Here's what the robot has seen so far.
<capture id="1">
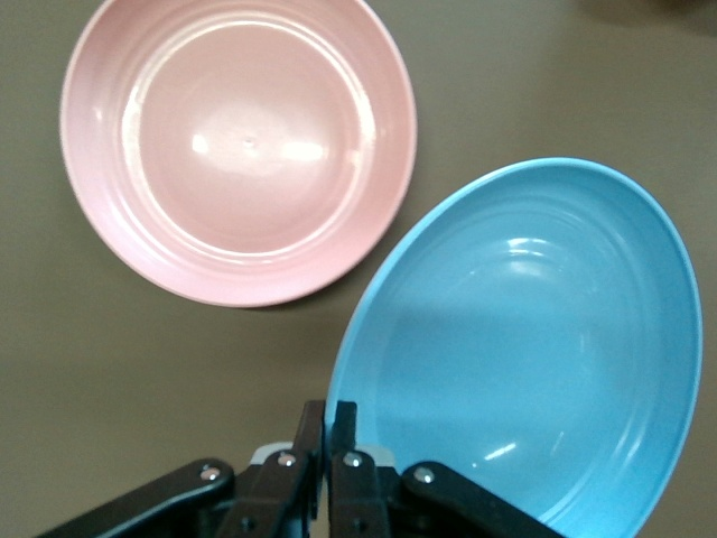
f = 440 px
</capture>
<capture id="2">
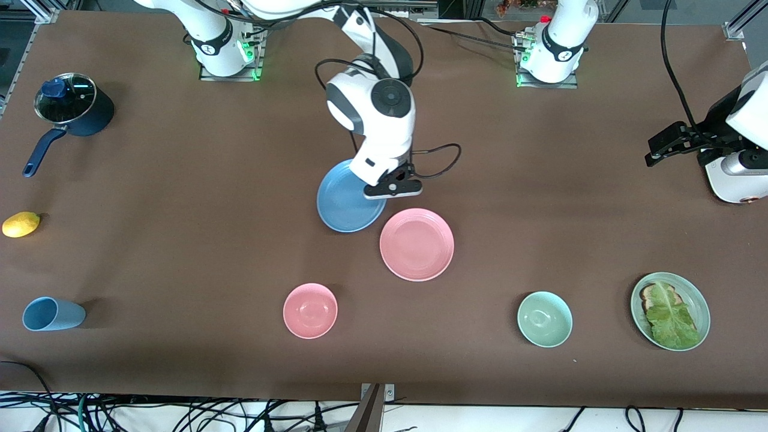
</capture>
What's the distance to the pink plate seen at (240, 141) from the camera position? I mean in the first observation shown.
roughly 273 mm
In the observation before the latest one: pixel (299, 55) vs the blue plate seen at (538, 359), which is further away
pixel (299, 55)
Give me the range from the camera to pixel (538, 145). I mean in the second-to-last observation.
roughly 285 mm
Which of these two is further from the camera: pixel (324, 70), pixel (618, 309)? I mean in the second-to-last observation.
pixel (324, 70)
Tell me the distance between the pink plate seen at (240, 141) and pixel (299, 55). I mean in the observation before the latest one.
roughly 65 mm
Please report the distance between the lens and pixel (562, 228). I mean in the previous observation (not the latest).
roughly 183 mm
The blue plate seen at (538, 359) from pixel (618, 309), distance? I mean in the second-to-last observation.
roughly 43 mm
